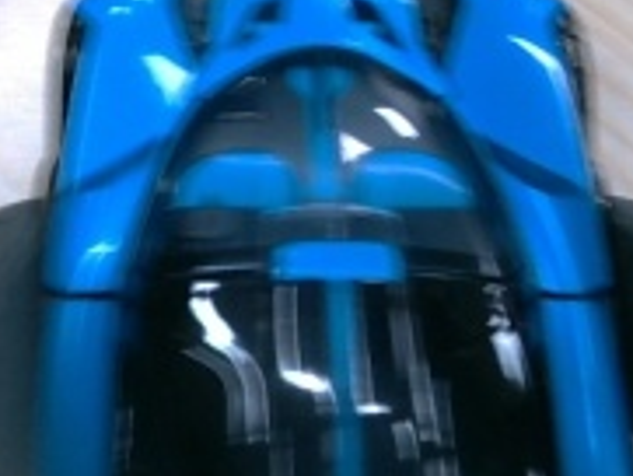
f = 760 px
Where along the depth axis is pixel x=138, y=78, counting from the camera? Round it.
About 8cm

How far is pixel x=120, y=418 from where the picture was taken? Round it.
About 8cm

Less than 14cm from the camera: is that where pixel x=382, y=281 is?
Yes

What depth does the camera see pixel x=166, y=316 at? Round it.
About 8cm

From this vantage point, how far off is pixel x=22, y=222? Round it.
About 8cm

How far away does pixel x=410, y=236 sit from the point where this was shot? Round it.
About 8cm

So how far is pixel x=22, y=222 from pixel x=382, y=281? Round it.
About 4cm

